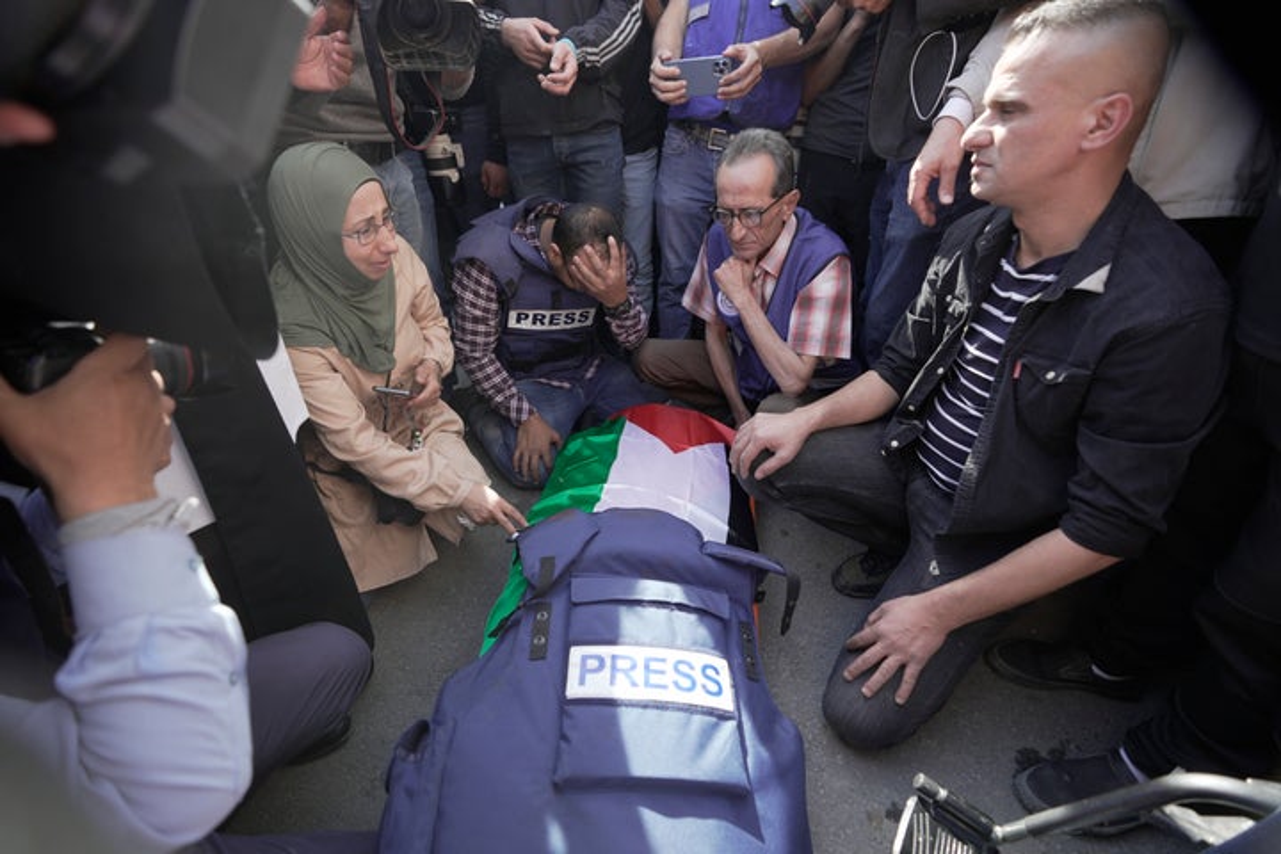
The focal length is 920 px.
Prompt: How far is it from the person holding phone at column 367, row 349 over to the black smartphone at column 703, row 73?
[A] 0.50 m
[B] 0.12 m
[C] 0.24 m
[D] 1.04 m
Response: [D]

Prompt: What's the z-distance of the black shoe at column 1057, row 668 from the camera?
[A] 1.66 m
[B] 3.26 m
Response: [A]

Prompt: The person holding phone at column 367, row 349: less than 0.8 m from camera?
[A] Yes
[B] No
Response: [B]

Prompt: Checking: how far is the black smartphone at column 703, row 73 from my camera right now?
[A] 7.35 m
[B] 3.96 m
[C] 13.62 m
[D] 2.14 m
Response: [D]

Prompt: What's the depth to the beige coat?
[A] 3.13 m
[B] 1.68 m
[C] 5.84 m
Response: [B]

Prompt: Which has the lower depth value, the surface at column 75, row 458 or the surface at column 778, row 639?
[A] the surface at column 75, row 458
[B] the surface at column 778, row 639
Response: [A]

